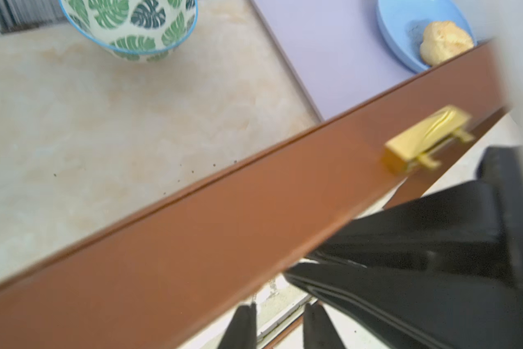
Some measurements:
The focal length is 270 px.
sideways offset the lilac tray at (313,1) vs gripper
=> 62 millimeters right
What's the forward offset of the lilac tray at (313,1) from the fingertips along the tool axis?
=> 397 millimeters
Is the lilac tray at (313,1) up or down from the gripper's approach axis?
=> up
